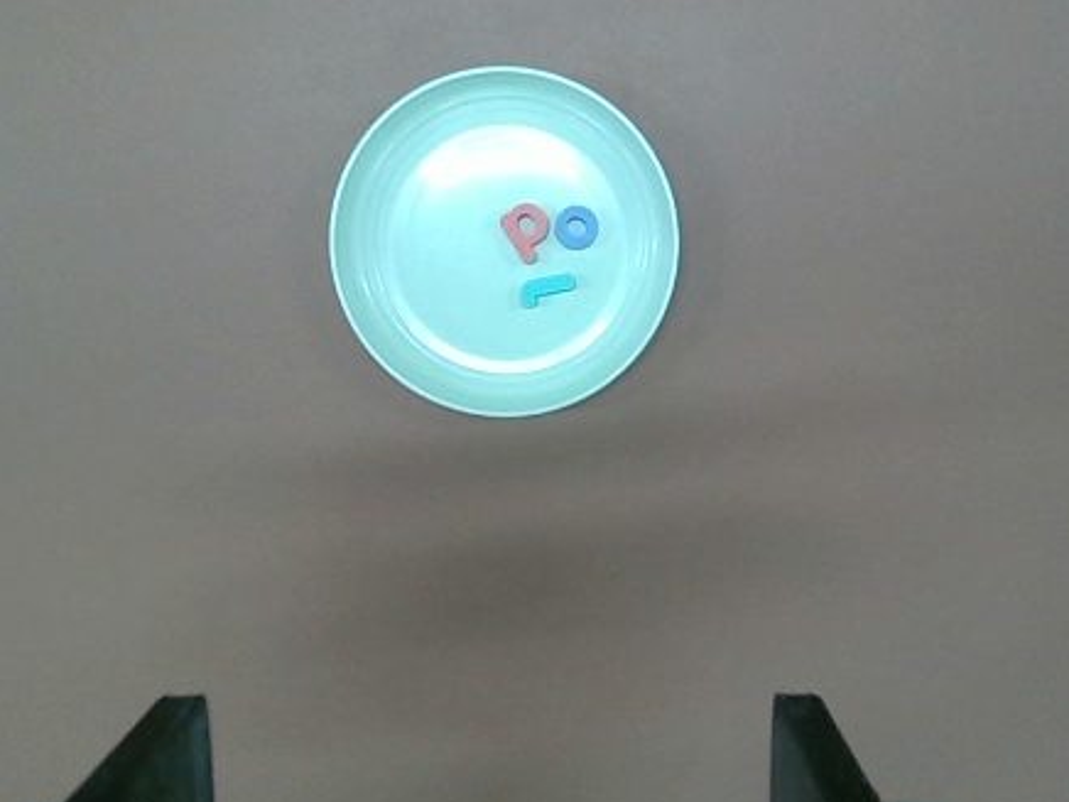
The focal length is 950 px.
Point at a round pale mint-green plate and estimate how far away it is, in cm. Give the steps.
Pixel: (400, 295)
Opposite edges: (329, 242), (680, 242)
Size in the image = 680 - 329 = 351 px
Actual size ~ 19.9 cm
Distance from the camera = focal length * actual size / size in the image = 950 * 19.9 / 351 = 53.9 cm
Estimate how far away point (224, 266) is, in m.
0.56
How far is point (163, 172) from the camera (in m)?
0.56
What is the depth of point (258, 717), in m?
0.61
